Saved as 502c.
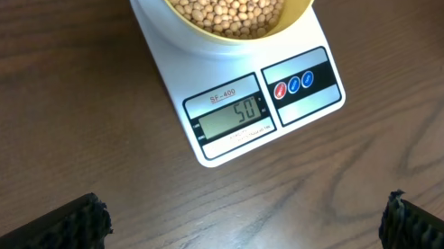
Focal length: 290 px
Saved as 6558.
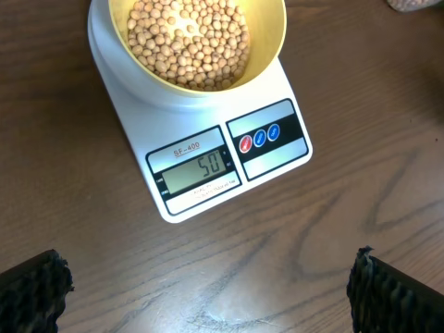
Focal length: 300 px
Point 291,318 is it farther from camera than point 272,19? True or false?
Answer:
true
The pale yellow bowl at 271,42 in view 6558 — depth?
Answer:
about 22.1 cm
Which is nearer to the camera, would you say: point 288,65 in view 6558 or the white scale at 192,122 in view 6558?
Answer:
the white scale at 192,122 in view 6558
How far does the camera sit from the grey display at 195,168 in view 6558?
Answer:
about 24.8 cm
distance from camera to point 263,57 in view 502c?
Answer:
about 25.2 cm
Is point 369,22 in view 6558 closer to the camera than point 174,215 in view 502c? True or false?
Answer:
false
